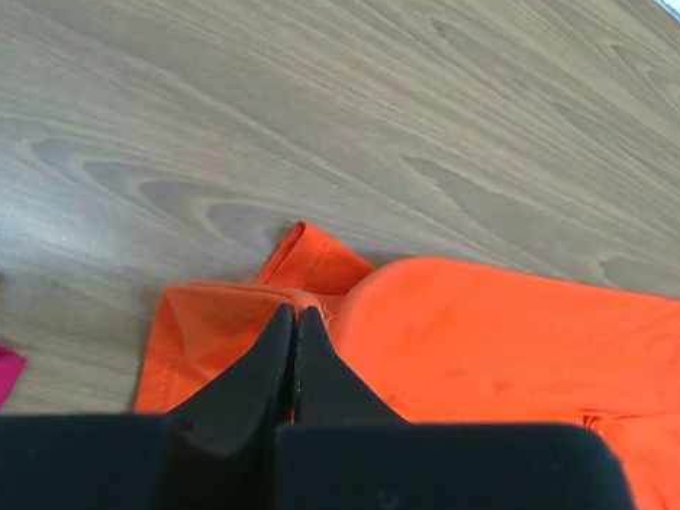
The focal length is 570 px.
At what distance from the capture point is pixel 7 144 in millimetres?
249

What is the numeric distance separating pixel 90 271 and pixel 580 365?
1.060ft

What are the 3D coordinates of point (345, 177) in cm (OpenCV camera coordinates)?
(0.3, -4.5, 33.0)

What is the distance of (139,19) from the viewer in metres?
0.278

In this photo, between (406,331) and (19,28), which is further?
(406,331)

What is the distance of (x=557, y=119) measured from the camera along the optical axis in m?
0.414

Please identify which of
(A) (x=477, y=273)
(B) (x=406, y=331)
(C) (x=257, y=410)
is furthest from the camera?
(A) (x=477, y=273)

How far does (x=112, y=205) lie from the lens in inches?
10.62

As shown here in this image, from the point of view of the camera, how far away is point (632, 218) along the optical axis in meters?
0.450

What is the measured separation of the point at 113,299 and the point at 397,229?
0.167 meters

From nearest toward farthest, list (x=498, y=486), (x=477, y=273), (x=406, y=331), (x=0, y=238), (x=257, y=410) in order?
(x=498, y=486)
(x=257, y=410)
(x=0, y=238)
(x=406, y=331)
(x=477, y=273)

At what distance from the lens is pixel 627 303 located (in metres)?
0.424

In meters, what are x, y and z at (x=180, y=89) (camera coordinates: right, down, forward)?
(-0.082, -0.085, 0.287)

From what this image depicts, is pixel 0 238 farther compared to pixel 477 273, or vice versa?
pixel 477 273

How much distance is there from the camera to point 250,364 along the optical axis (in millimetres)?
102

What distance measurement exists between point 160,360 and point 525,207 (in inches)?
10.31

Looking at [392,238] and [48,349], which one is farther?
[392,238]

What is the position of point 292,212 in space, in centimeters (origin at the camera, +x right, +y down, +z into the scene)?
(-2.7, -2.4, 31.3)

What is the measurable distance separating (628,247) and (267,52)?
0.316 metres

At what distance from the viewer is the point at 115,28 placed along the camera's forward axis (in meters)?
0.273

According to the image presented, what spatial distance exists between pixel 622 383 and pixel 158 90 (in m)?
0.370

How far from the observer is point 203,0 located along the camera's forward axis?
0.294m

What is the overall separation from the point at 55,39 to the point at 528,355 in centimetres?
33.1
